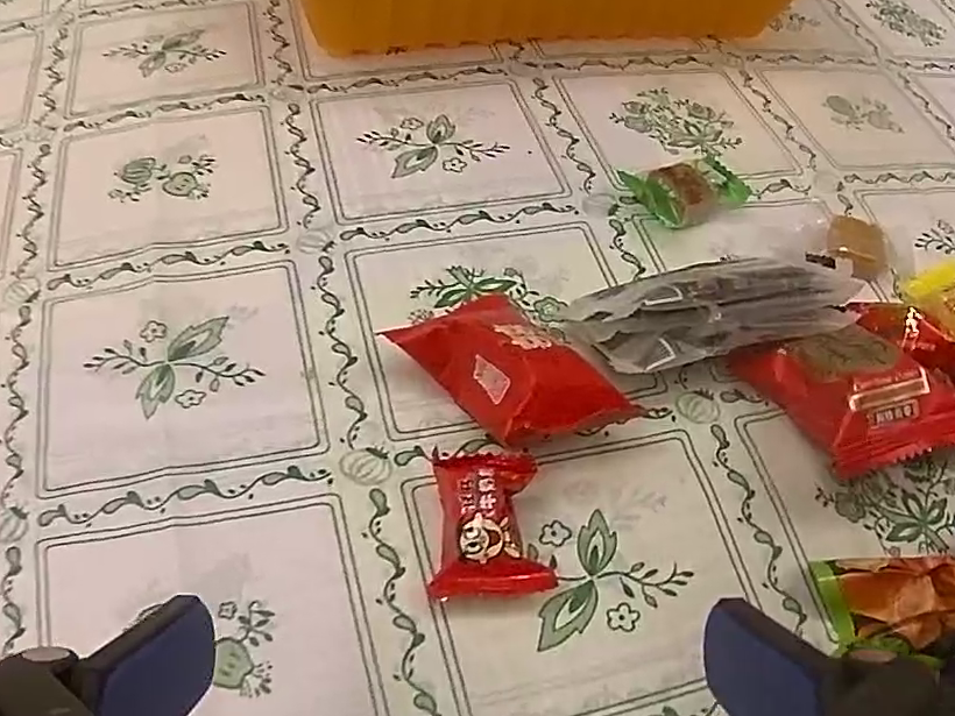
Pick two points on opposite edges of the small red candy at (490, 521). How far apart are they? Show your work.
Real size ≈ 3.8 cm
Opposite edges: (488, 449), (494, 597)
Apparent size = √((494 − 488)² + (597 − 449)²) = 148 px
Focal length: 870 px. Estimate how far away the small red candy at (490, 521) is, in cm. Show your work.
Distance = focal length × real size / apparent size = 870 × 3.8 / 148 = 22.3 cm
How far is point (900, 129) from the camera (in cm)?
35.5
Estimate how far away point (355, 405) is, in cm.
24.8
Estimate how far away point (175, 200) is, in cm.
29.1
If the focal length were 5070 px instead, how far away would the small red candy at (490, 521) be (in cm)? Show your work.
Distance = focal length × real size / apparent size = 5070 × 3.8 / 148 = 130.2 cm
